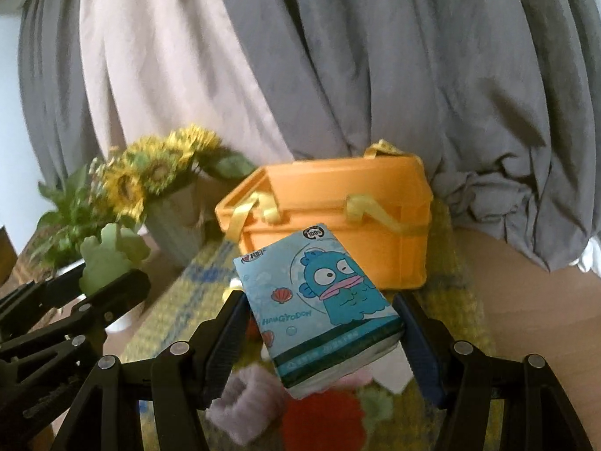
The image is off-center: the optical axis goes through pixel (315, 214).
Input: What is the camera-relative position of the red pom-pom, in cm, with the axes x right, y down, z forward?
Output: (0.0, 15.7, 16.5)
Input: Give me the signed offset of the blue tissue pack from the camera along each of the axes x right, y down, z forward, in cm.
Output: (-0.1, 3.0, 10.2)
